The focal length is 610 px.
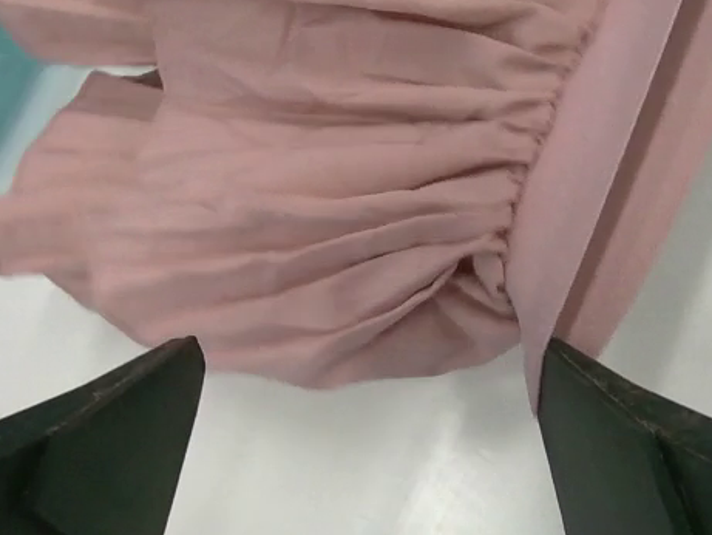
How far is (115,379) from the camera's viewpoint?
115 mm

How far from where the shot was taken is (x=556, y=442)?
0.416 ft

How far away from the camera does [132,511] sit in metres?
0.11

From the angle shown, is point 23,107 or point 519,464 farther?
point 23,107

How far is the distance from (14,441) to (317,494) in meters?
0.26

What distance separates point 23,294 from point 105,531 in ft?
1.21

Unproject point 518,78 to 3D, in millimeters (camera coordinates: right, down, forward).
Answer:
(53, -62, 195)

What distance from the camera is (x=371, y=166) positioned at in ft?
0.66

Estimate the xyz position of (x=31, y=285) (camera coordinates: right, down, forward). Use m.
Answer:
(-0.220, 0.012, 0.419)

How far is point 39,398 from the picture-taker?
40.2 cm

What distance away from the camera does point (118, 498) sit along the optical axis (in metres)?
0.11

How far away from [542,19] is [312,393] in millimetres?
223

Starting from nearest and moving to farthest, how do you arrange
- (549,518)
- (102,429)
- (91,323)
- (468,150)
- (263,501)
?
1. (102,429)
2. (468,150)
3. (549,518)
4. (263,501)
5. (91,323)

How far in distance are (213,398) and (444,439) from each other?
138 millimetres

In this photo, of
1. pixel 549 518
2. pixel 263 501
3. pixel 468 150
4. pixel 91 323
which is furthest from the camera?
pixel 91 323

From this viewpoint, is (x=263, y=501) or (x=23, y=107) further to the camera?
(x=23, y=107)

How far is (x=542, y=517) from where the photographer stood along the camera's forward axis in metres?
0.28

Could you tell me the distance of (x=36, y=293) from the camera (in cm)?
41.7

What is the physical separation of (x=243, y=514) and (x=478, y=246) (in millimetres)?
228

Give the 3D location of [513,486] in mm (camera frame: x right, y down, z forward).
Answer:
(78, 108, 291)

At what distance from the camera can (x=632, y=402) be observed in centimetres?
9.6

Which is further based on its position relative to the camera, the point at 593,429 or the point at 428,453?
the point at 428,453

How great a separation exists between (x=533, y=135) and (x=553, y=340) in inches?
3.35
